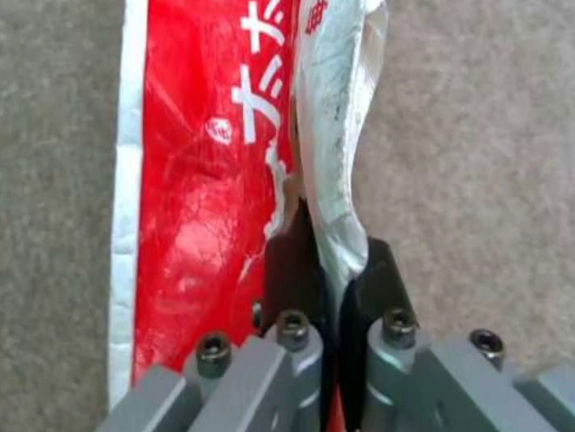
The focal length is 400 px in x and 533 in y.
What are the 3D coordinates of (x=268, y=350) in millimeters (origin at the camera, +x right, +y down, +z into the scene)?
(-4, 21, 82)

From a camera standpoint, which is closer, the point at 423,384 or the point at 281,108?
the point at 423,384

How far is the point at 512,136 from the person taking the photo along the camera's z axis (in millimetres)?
225

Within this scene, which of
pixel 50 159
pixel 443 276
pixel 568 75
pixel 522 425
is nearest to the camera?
pixel 522 425

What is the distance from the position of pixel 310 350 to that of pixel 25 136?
0.360 feet

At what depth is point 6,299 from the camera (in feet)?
0.395

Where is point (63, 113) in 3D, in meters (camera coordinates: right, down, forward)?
(-0.077, -0.026, 0.137)

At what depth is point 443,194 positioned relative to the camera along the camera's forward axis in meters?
0.197

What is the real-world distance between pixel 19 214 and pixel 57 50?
0.046 m

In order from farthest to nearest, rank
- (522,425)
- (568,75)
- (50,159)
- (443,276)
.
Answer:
(568,75) > (443,276) > (50,159) > (522,425)

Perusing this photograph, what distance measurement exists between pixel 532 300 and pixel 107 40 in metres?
0.220

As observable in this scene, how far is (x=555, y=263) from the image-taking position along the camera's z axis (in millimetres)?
220

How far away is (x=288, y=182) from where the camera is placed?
0.138 meters

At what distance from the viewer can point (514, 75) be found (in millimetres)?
236

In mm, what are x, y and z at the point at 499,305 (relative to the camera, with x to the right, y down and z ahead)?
(106, 34, 198)

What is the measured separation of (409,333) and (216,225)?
0.069 meters

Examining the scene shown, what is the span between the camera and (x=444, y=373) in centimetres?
7.5

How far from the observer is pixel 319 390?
0.093 m

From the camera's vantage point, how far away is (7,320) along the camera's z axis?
11.9 cm

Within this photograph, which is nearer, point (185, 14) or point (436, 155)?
point (185, 14)

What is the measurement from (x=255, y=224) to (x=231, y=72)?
4.2 cm

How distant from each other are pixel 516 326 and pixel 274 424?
0.563ft

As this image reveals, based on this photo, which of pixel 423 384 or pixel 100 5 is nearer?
pixel 423 384
